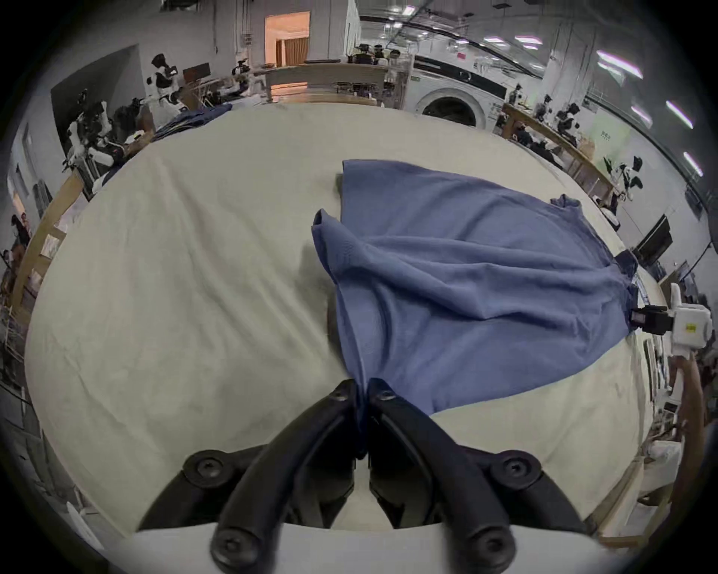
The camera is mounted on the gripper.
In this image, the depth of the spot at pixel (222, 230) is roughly 188 millimeters.
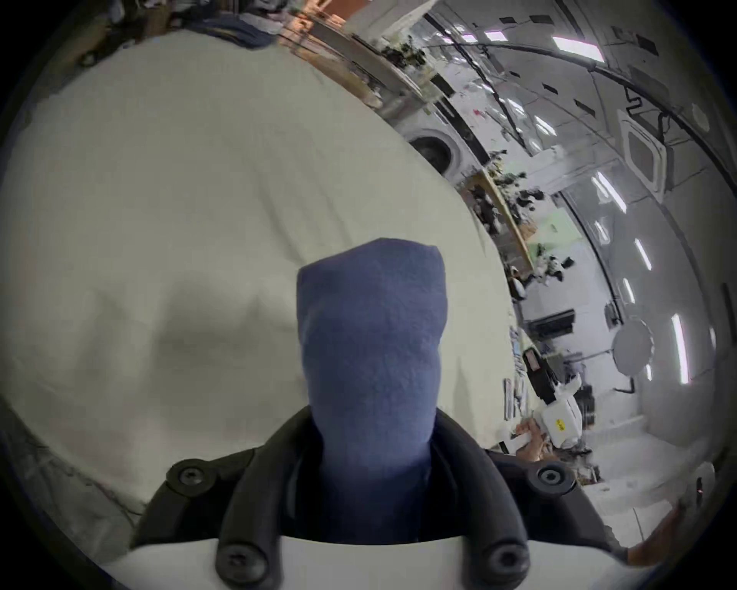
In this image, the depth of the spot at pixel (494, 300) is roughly 830 millimeters.
